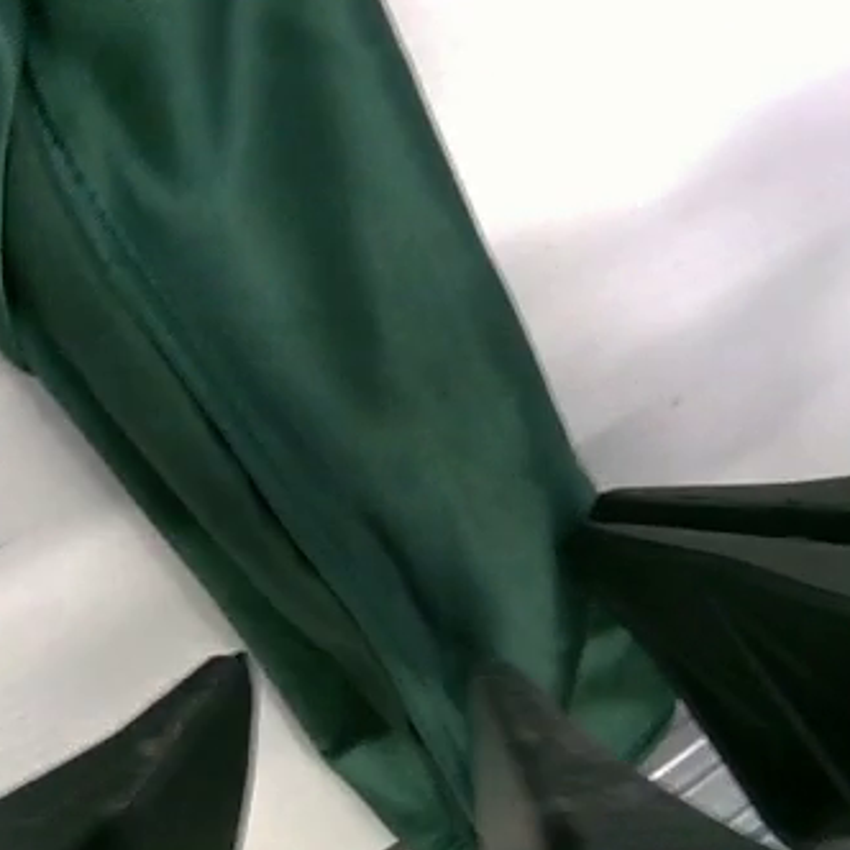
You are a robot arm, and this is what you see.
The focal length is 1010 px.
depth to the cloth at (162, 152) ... 16.4 centimetres
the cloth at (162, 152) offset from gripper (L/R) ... left 3.3 centimetres
